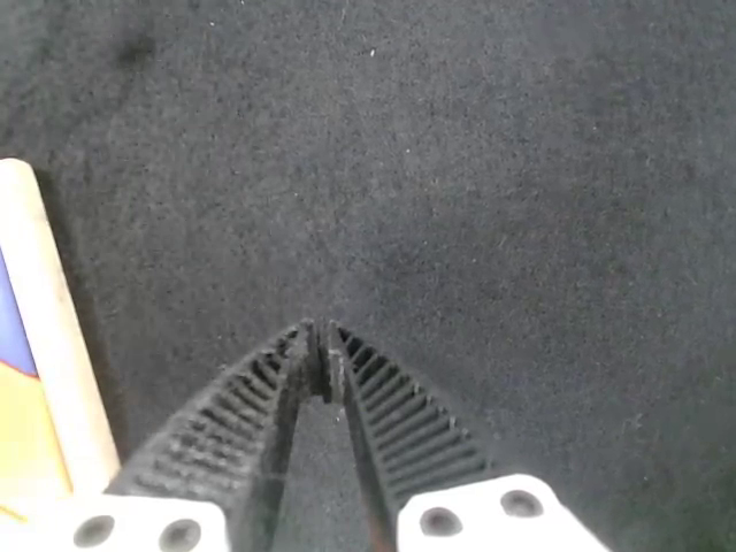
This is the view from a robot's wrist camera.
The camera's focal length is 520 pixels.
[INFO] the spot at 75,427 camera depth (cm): 14.4
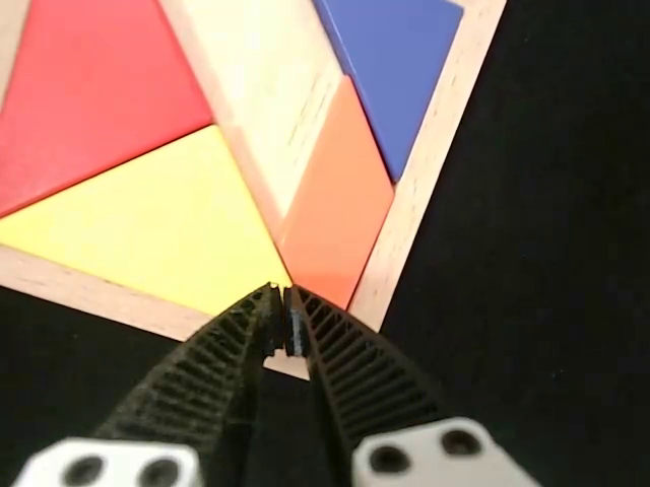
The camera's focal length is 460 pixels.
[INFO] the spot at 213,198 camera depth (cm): 13.2
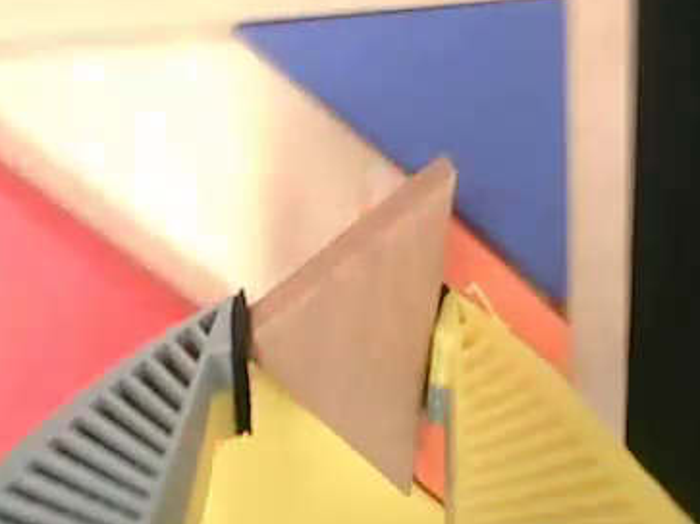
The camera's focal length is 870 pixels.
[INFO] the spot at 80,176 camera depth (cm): 12.4
